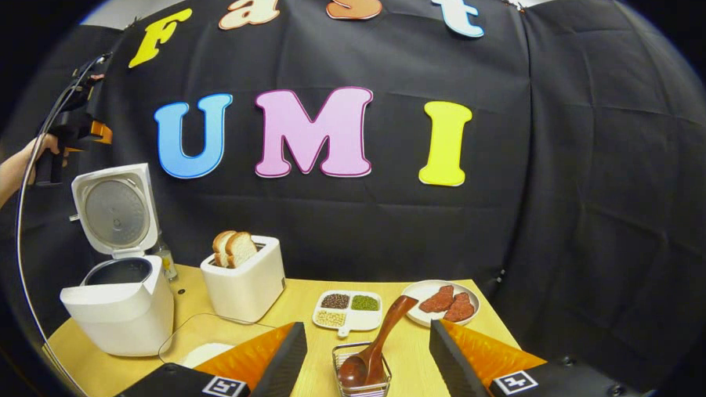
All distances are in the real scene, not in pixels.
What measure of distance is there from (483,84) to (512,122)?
0.624 ft

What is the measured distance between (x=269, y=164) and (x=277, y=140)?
0.09 meters

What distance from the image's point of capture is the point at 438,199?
781mm

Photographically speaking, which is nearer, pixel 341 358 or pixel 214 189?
pixel 341 358

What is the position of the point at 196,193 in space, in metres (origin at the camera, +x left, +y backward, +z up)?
(0.529, -0.723, 0.030)

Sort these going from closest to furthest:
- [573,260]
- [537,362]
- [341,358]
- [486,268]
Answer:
[537,362], [341,358], [573,260], [486,268]

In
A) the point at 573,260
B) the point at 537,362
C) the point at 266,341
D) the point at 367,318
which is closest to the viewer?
the point at 537,362

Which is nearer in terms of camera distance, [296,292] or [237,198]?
[296,292]

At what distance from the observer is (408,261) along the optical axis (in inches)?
32.09

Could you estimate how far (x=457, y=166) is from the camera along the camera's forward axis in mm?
763

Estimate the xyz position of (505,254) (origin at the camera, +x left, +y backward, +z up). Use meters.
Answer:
(-0.613, -0.844, -0.245)

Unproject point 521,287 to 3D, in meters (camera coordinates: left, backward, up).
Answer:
(-0.652, -0.747, -0.384)

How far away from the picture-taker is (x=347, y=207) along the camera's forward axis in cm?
77.1

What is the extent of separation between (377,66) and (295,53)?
0.885ft

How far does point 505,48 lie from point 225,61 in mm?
1049

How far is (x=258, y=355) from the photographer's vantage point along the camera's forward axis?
0.295ft

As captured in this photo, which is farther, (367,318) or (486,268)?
(486,268)

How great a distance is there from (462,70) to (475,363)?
0.93 m

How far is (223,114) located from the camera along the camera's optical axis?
680mm

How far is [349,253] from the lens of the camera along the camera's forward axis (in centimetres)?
79.9

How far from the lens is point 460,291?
575 millimetres

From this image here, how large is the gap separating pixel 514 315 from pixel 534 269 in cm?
24.3

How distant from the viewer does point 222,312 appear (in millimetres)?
464
